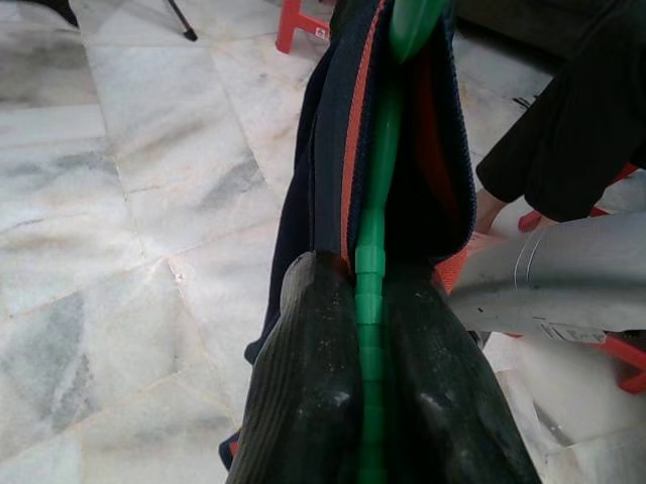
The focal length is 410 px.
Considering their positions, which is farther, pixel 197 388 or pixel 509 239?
pixel 197 388

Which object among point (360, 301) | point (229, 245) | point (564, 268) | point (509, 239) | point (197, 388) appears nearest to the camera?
point (360, 301)

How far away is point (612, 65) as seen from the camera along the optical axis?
0.567 m

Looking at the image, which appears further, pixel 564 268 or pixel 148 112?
pixel 148 112

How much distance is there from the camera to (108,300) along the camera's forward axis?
81.6 cm

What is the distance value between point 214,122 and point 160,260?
1.322 feet

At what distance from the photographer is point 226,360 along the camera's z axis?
0.797 metres

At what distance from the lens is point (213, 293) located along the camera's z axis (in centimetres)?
85.3

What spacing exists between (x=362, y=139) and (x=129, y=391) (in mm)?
822

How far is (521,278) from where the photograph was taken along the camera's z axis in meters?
0.350

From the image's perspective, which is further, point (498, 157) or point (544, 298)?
point (498, 157)

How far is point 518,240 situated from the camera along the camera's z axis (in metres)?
0.379

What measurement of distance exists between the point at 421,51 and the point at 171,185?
969mm

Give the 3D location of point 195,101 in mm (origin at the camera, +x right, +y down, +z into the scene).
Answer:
(-352, -374, 1078)

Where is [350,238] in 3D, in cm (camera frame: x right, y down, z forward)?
(0.4, -0.1, 7.7)

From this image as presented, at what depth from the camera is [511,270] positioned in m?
0.362

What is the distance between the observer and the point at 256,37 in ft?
4.040

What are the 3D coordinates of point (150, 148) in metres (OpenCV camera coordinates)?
(-0.432, -0.228, 0.990)

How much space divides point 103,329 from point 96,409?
0.485 feet

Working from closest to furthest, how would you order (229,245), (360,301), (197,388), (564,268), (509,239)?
(360,301) → (564,268) → (509,239) → (197,388) → (229,245)

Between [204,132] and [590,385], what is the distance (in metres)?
1.077

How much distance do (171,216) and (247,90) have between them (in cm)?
43.9

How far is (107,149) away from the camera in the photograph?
97.1 cm
